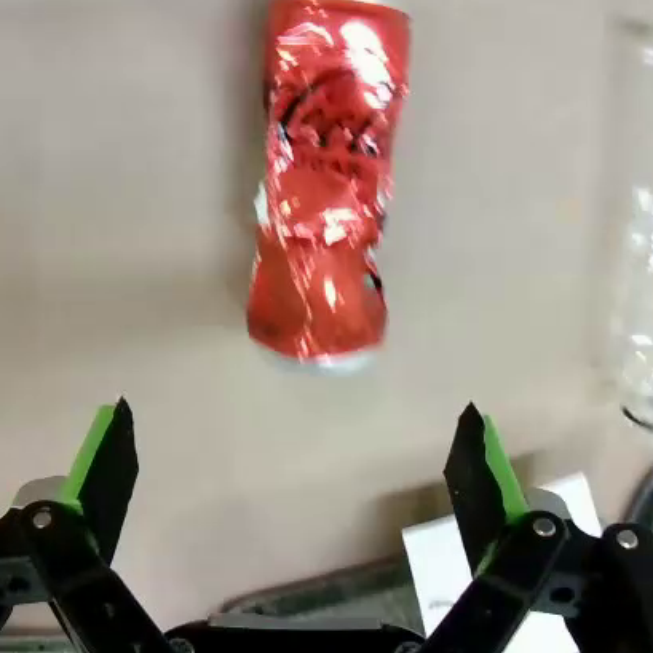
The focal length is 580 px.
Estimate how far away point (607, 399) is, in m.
0.326
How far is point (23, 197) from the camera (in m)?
0.198
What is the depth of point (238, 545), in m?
0.272
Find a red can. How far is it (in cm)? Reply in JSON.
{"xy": [326, 178], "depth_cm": 18.6}
